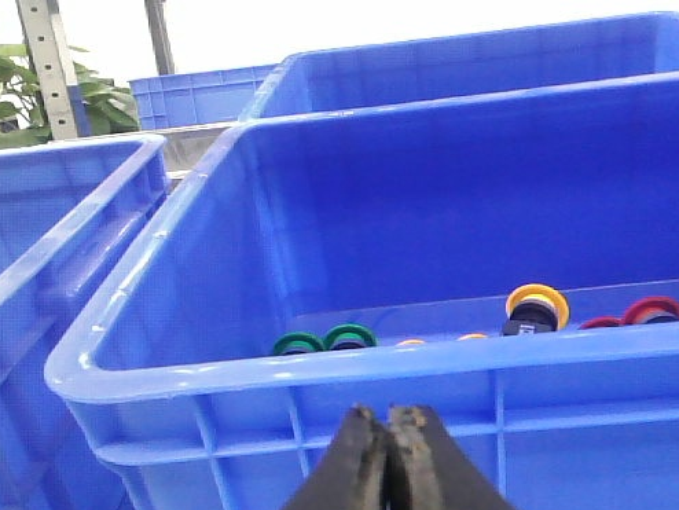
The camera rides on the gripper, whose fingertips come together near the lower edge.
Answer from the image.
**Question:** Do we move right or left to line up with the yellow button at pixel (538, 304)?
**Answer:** right

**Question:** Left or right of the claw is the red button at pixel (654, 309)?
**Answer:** right

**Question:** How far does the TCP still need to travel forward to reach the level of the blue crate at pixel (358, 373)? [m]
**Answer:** roughly 0.080 m

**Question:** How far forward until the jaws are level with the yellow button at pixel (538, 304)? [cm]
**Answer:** roughly 28.2 cm

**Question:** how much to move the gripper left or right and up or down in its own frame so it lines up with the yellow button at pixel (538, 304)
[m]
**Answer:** right: 0.096 m; down: 0.072 m

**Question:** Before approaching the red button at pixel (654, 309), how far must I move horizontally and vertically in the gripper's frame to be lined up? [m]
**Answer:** right: 0.163 m; down: 0.073 m

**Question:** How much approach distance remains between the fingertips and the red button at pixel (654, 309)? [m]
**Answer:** roughly 0.274 m

